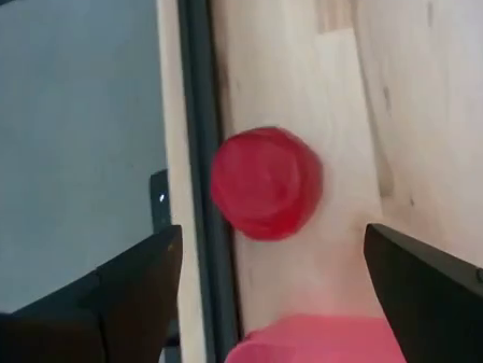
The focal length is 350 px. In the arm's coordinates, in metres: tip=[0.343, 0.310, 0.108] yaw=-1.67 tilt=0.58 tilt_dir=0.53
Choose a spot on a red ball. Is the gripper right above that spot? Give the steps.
Red ball: pixel (265, 184)
Where the gripper would land: (331, 222)
Gap right in the picture ≈ -0.025 m
Gap up in the picture ≈ 0.021 m
Picture right, in the arm's axes = (cos(yaw), sin(yaw)) = (cos(-1.67), sin(-1.67)) = (-0.099, -0.995)
Picture up, in the arm's axes = (-sin(yaw), cos(yaw)) = (0.995, -0.099)
Move = gap right * picture right + gap up * picture up = -0.025 * (-0.099, -0.995) + 0.021 * (0.995, -0.099) = (0.023, 0.023) m
New position = tip + move = (0.343, 0.310) + (0.023, 0.023) = (0.366, 0.333) m
Length of the move = sqrt(0.023^2 + 0.023^2) = 0.033 m
Lined up (within 0.02 m)? 0.033 >= 0.02, so no
